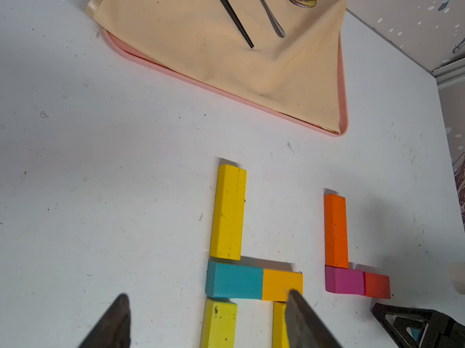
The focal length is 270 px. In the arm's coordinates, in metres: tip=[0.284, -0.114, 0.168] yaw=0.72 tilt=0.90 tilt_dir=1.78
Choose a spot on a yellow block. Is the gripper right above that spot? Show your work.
Yellow block: at (219, 322)
Going straight down, the gripper lands at: (110, 265)
Error right in the image ≈ 0.099 m
Error up in the image ≈ -0.051 m
Image right, in the arm's axes = (cos(yaw), sin(yaw)) = (cos(0.72), sin(0.72)) = (0.752, 0.659)
Image up, in the arm's axes = (-sin(yaw), cos(yaw)) = (-0.659, 0.752)
Move = error right × image right + error up × image up = 0.099 × (0.752, 0.659) + (-0.051) × (-0.659, 0.752) = (0.108, 0.027) m
New position = tip + move = (0.284, -0.114) + (0.108, 0.027) = (0.392, -0.087) m
Distance to move = √(0.108² + 0.027²) = 0.111 m
Lined up (within 0.02 m)? 0.111 ≥ 0.02, so no
